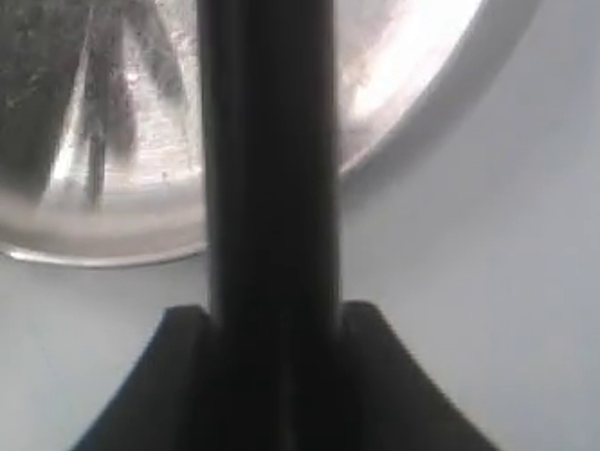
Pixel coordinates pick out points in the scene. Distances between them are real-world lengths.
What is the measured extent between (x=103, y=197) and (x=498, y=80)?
5.03 inches

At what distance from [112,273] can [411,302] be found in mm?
98

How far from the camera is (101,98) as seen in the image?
0.942ft

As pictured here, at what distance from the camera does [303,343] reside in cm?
10.5

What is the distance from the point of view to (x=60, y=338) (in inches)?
11.64

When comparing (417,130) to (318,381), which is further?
(417,130)

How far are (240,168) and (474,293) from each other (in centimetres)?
16.7

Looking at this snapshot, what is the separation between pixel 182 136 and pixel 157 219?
0.028 metres

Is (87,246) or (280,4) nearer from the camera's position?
(280,4)

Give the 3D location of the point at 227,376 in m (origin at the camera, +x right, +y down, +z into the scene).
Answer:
(-0.008, 0.017, 0.101)

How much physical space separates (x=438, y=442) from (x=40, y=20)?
0.820 ft

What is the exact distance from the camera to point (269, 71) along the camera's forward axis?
0.106 metres

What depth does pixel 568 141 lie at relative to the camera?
25.9cm

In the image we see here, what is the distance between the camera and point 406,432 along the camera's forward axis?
86mm

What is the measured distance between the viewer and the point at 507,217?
26.2 centimetres

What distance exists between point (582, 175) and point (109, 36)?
0.154 m

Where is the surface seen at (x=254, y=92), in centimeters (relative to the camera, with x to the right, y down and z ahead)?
(-0.5, -1.6, 10.6)

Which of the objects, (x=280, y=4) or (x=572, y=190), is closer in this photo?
(x=280, y=4)

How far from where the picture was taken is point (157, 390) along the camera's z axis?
0.096 metres

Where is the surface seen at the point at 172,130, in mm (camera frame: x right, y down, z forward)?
(-41, -30, 280)

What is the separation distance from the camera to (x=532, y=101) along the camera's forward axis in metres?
0.262
